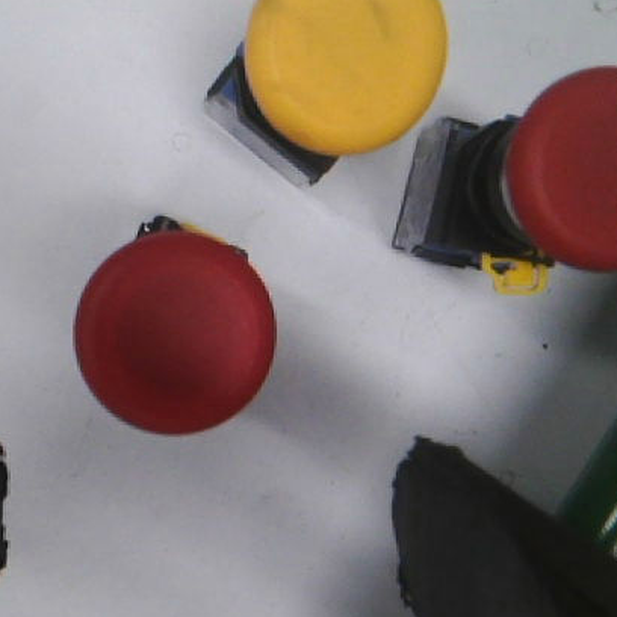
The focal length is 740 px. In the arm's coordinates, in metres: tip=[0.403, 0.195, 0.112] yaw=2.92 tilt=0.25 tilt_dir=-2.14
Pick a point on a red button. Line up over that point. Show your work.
Red button: at (599, 150)
Going straight down, the gripper lands at: (165, 395)
Offset right in the image ≈ 0.076 m
Offset up in the image ≈ 0.065 m
Image right, in the arm's axes = (cos(yaw), sin(yaw)) = (cos(2.92), sin(2.92)) = (-0.976, 0.220)
Image up, in the arm's axes = (-sin(yaw), cos(yaw)) = (-0.220, -0.976)
Move = offset right × image right + offset up × image up = 0.076 × (-0.976, 0.220) + 0.065 × (-0.220, -0.976) = (-0.088, -0.047) m
New position = tip + move = (0.403, 0.195) + (-0.088, -0.047) = (0.315, 0.148) m
Length of the move = √((-0.088)² + (-0.047)²) = 0.100 m
Lined up before the move (within 0.02 m)? 0.100 ≥ 0.02, so no
